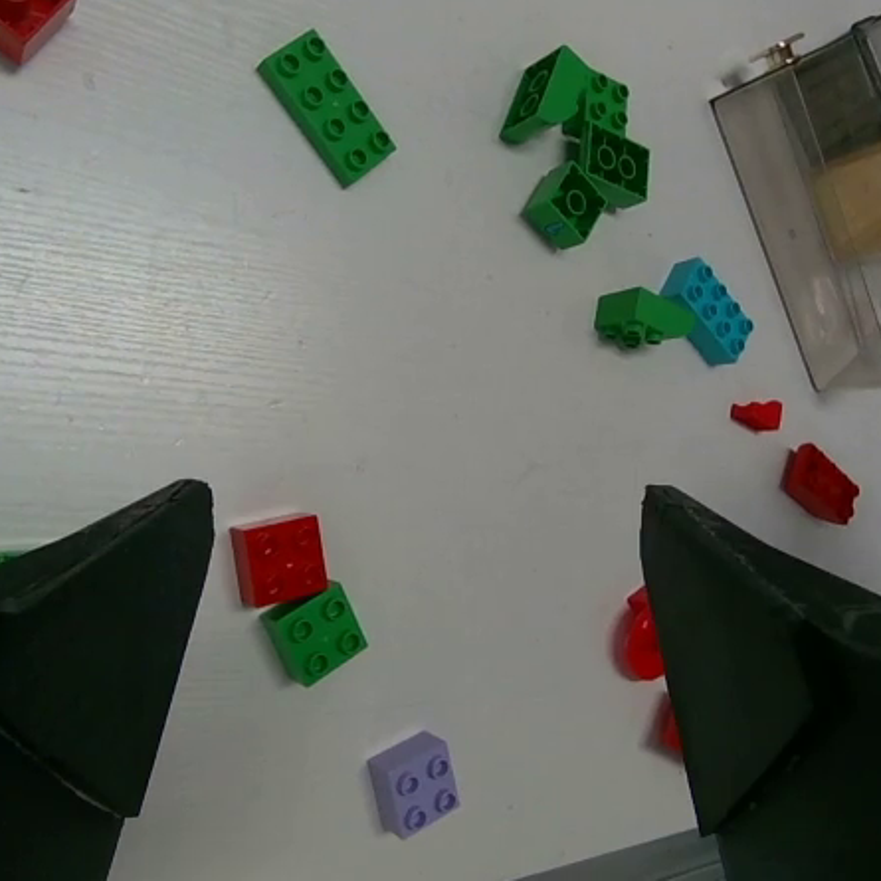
Operator: Which is more near to the fingers, the small green brick near column 565, row 208 or the pale purple brick near column 414, row 781?
A) the small green brick
B) the pale purple brick
Robot: B) the pale purple brick
